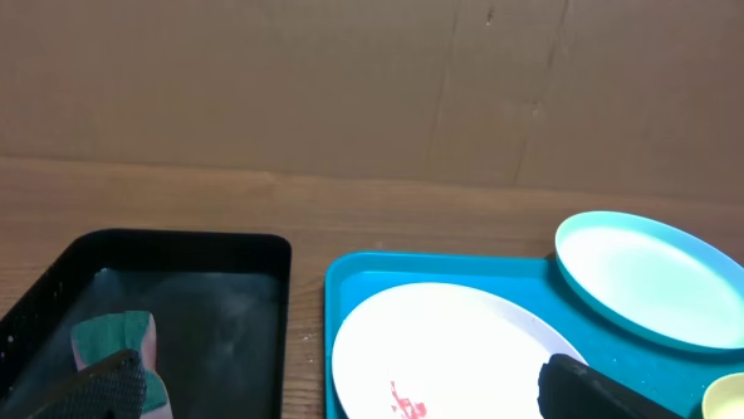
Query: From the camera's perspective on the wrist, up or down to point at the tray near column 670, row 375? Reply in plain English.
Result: From the wrist cam's viewpoint, getting the tool on the tray near column 670, row 375 means going down.
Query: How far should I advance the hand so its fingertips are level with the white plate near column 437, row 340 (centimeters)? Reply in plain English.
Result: Along the tool axis, the white plate near column 437, row 340 sits beyond the tool tip by 18.2 cm.
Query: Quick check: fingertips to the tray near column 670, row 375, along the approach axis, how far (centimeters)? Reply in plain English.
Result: The remaining forward travel before the fingers are even with the tray near column 670, row 375 is 16.6 cm.
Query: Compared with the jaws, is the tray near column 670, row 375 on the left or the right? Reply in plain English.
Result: To grasp the tray near column 670, row 375, the jaws have to slide right.
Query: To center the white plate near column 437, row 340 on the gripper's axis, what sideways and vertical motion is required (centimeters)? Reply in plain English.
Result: The alignment correction needed for the white plate near column 437, row 340 in the gripper's frame is 7.5 cm to the right and 15.2 cm down.
